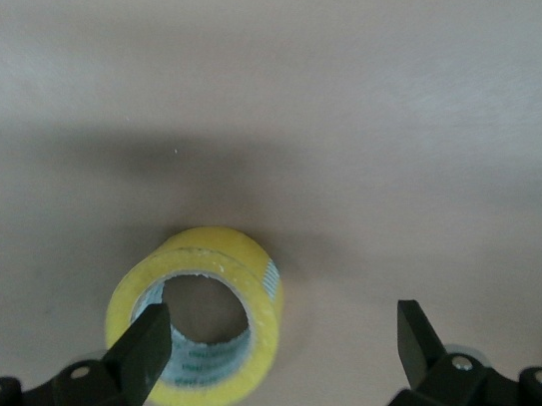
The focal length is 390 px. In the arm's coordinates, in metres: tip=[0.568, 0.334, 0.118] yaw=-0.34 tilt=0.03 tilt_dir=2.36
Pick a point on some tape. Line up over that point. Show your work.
Tape: pixel (213, 375)
Going straight down, the gripper lands at: (297, 236)
Error right in the image: about -0.054 m
Error up in the image: about -0.081 m
Image right, in the arm's axes = (cos(yaw), sin(yaw)) = (cos(-0.34), sin(-0.34)) = (0.943, -0.333)
Image up, in the arm's axes = (-sin(yaw), cos(yaw)) = (0.333, 0.943)
Move = error right * image right + error up * image up = -0.054 * (0.943, -0.333) + (-0.081) * (0.333, 0.943) = (-0.078, -0.058) m
Goal = tip + move = (0.568, 0.334) + (-0.078, -0.058) = (0.490, 0.276) m
Distance to move = sqrt((-0.078)^2 + (-0.058)^2) = 0.097 m
Lined up before moving (within 0.02 m)? 0.097 >= 0.02, so no
